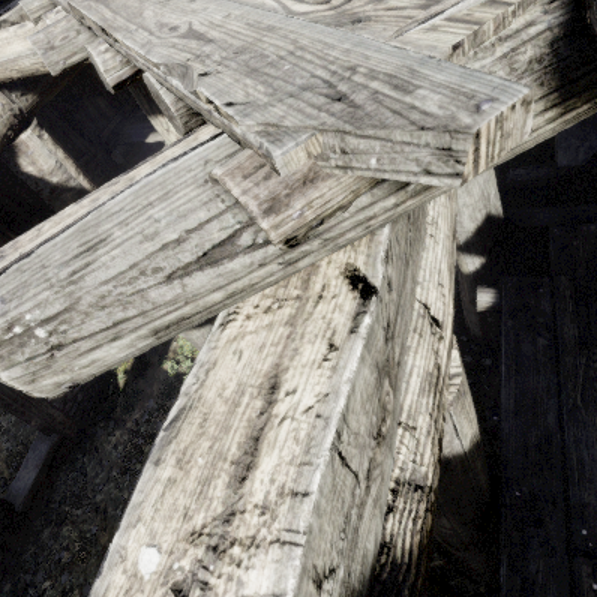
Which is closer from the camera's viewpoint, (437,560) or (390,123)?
(390,123)

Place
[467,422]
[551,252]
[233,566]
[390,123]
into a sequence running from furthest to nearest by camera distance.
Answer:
[551,252]
[467,422]
[233,566]
[390,123]

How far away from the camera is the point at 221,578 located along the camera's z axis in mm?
914

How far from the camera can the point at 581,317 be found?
4.01 m

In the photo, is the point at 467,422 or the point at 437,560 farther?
the point at 437,560

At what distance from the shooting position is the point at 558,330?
4010mm

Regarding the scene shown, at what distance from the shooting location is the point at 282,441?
1021mm

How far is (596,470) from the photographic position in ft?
11.3

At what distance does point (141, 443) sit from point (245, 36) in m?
8.65

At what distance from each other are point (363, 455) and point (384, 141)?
69 cm

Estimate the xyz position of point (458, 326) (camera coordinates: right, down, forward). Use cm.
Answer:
(212, 33, 657)

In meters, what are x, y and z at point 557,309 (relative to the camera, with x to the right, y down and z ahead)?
(2.14, 0.07, 4.10)

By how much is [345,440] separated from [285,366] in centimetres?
20

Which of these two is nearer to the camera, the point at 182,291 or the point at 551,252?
the point at 182,291

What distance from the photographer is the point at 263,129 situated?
0.96 metres

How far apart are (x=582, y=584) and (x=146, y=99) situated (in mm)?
6430

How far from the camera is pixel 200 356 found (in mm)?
1195

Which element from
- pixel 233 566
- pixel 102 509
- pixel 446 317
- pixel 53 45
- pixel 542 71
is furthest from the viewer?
pixel 102 509

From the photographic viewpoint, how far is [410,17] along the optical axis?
3.53 feet

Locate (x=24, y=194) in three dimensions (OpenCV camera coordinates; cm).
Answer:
(-435, -167, 732)

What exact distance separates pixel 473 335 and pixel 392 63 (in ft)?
18.8

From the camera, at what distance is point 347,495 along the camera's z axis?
3.51ft

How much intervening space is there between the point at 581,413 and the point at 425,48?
11.4 feet
